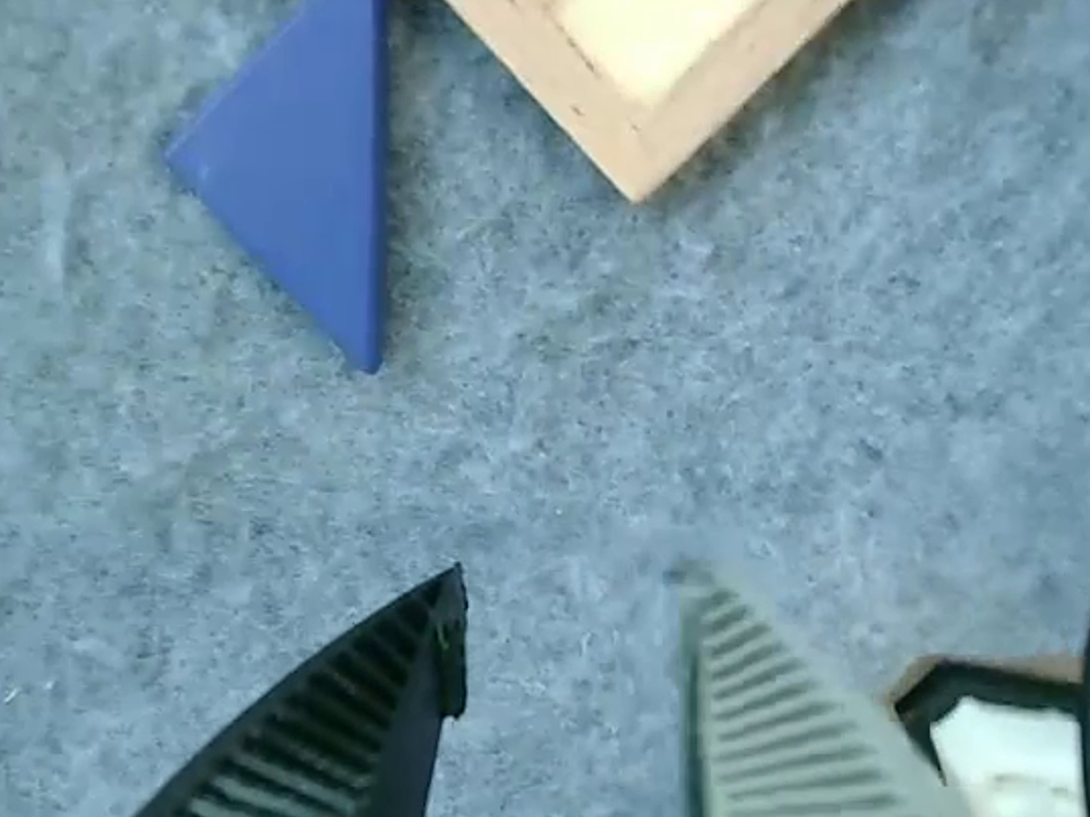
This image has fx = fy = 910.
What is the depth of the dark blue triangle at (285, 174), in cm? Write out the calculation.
Real size ≈ 3.3 cm
Edges: (177, 174), (383, 174)
Size in pixels = 383 − 177 = 206 px
Distance from the camera = focal length × real size / size in pixels = 910 × 3.3 / 206 = 14.6 cm
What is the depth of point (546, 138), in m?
0.147
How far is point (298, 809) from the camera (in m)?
0.086
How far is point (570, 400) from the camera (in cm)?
16.1
